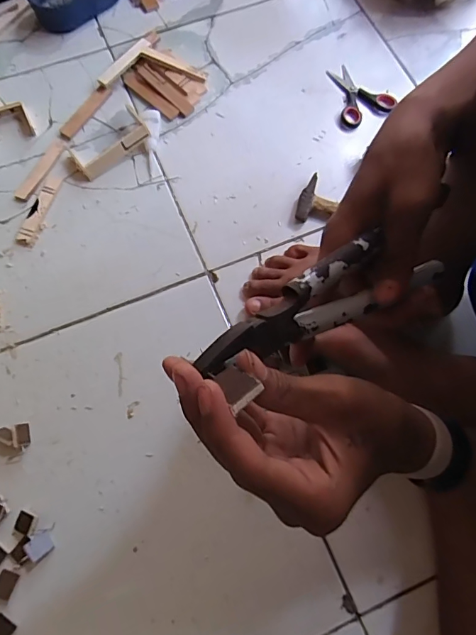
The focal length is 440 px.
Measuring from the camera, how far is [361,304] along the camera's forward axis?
284mm

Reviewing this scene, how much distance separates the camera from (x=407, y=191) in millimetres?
264

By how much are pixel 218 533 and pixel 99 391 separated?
0.199m

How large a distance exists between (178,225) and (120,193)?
0.092 m

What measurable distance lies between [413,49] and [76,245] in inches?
23.00

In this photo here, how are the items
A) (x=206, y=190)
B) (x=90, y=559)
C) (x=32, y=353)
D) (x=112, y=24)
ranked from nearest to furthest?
(x=90, y=559), (x=32, y=353), (x=206, y=190), (x=112, y=24)

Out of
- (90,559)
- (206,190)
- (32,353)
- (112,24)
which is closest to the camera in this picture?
(90,559)

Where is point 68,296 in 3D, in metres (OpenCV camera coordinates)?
(-0.208, -0.027, 0.528)

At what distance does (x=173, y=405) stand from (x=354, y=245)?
30.3 centimetres

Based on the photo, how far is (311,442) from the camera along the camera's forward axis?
0.844ft

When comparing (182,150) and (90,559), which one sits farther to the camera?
(182,150)

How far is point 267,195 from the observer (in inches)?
22.90

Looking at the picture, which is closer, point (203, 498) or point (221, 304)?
point (203, 498)

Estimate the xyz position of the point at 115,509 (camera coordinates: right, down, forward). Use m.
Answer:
(-0.128, 0.199, 0.459)

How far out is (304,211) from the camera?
564mm

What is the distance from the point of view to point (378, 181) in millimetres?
274

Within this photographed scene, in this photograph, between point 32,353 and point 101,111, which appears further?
point 101,111

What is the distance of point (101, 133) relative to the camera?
597 mm

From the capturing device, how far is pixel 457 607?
1.331 feet

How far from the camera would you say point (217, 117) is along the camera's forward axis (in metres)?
0.619

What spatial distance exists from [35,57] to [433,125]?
24.16 inches

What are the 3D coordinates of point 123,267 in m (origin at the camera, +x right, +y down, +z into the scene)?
(-0.144, -0.063, 0.543)

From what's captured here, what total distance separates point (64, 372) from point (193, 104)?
1.354 ft
